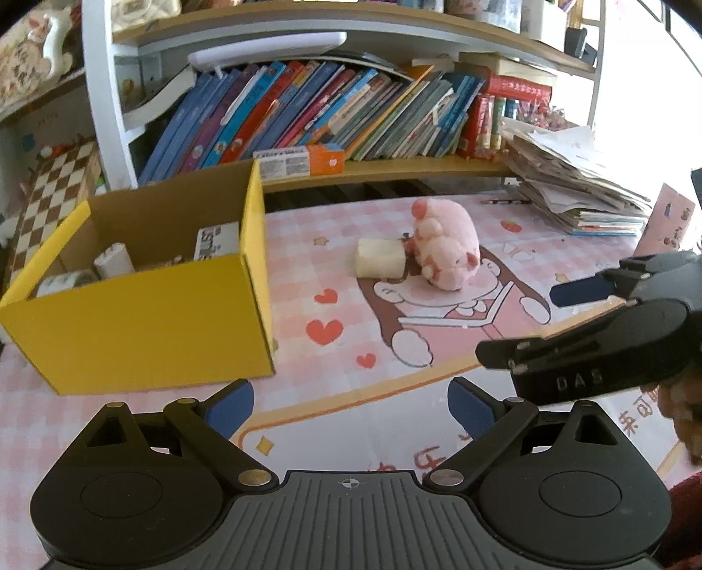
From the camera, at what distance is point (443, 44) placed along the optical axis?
0.543 metres

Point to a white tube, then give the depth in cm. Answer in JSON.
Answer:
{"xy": [114, 260], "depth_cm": 31.4}

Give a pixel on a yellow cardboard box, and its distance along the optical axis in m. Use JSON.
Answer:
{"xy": [145, 324], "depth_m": 0.194}

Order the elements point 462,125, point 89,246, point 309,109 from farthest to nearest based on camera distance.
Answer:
point 462,125
point 309,109
point 89,246

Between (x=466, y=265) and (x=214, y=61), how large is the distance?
0.407 meters

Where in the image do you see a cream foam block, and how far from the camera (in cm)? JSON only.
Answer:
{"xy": [379, 259], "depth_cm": 35.2}

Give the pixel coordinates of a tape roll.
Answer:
[66, 280]

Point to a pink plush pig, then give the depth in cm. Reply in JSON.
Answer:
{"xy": [445, 244], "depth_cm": 32.1}

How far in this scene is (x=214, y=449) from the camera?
68 mm

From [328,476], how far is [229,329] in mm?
177

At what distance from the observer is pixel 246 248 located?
19.5 cm

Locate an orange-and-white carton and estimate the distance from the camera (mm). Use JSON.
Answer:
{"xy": [298, 159], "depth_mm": 475}

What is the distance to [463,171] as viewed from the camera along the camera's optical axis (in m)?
0.561

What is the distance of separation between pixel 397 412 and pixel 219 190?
0.308m

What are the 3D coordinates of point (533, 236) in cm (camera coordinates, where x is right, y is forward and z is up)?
(28.9, 45.9, 10.6)

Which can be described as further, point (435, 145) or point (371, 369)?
point (435, 145)

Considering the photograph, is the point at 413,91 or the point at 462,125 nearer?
the point at 413,91

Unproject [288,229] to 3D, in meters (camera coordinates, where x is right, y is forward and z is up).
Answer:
(-0.090, 0.446, 0.103)

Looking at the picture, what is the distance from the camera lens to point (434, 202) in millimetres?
340

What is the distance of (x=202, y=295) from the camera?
192mm

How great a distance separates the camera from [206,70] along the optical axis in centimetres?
37.4

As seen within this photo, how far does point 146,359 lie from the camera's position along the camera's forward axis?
8.49 inches

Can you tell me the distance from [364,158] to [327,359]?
0.426 m
